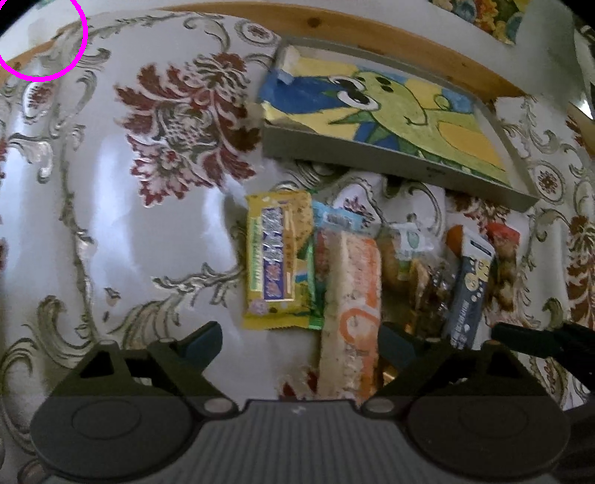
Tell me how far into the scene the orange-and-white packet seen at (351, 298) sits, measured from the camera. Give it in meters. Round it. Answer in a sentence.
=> I'd say 0.19 meters.
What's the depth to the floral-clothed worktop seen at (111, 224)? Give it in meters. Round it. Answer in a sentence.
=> I'd say 0.17 meters.
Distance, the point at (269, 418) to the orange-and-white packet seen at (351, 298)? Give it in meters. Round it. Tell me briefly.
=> Looks like 0.14 meters.
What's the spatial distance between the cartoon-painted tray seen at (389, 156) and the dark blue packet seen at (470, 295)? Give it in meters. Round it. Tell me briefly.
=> Best guess: 0.15 meters.
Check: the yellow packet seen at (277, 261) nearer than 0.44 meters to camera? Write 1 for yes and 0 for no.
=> 1
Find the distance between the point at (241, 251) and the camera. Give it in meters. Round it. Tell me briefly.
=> 0.22 meters from the camera.
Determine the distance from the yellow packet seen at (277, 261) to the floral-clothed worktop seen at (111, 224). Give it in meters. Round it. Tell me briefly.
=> Roughly 0.13 meters in a straight line.
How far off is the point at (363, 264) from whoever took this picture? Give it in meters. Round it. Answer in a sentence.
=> It's roughly 0.20 meters from the lens.
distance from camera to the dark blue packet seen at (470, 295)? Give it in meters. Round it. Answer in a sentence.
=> It's 0.21 meters away.
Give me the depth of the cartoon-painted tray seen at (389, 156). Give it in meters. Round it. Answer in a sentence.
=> It's about 0.23 meters away.
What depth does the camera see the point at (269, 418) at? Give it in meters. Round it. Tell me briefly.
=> Estimated at 0.05 meters.
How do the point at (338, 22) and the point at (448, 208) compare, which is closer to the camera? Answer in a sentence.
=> Pretty sure it's the point at (448, 208).
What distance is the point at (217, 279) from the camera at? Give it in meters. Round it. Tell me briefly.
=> 0.20 meters.
